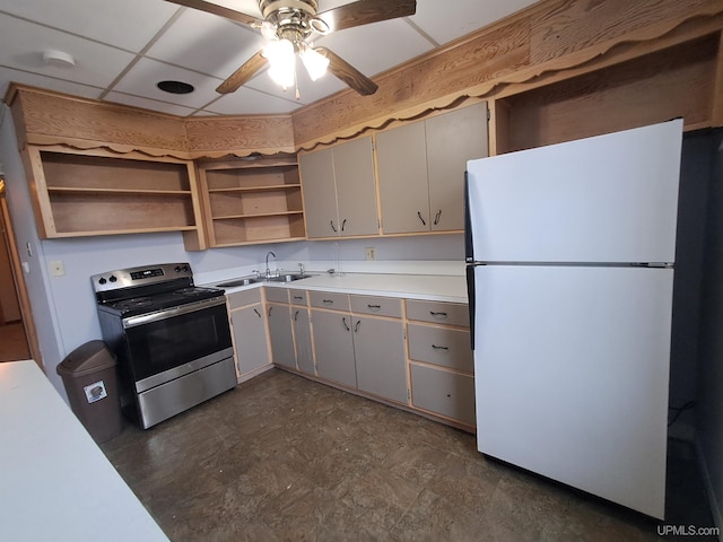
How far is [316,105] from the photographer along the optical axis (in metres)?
2.75

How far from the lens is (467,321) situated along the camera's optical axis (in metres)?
1.91

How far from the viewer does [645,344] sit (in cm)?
127

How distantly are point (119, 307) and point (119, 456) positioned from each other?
1.00 meters

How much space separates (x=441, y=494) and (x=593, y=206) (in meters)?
1.51

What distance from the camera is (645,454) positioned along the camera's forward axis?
1317 mm

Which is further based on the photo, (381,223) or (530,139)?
(381,223)

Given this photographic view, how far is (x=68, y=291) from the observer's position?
2473mm

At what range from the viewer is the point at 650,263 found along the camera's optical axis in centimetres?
124

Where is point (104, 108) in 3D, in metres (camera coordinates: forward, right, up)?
(2.43, -1.90, 1.20)

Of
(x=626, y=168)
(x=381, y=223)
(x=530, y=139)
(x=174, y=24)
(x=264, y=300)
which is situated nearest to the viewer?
(x=626, y=168)

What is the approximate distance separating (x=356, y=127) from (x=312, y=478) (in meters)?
2.34

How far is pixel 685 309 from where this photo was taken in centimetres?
173

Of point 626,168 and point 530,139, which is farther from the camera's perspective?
point 530,139

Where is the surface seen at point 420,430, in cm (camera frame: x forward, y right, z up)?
(214, 39, -104)

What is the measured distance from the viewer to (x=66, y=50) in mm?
1743

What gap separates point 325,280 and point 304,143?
1211 millimetres

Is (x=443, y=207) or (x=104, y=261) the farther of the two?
(x=104, y=261)

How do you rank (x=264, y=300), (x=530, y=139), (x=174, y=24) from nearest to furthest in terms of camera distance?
(x=174, y=24) < (x=530, y=139) < (x=264, y=300)

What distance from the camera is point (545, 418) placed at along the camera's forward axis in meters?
1.54

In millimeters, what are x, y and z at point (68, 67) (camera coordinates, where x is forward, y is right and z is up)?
(1881, -1675, 1165)

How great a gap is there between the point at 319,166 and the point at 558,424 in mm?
2430

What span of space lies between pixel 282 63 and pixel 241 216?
1.84m
